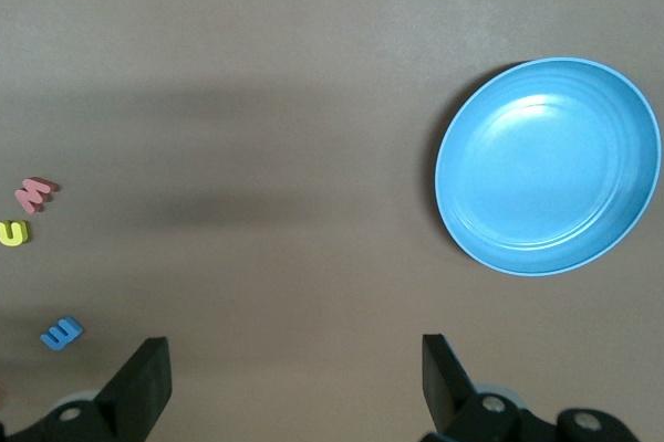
> In the wrist camera image, what side-to-side and up-down translation aligns the tool tip with the blue plate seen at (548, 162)? No need to be exact.
right by 218 mm / up by 54 mm
> How far ahead, along the approach direction, is the blue plate from the gripper fingers? No need to be exact.
234 mm
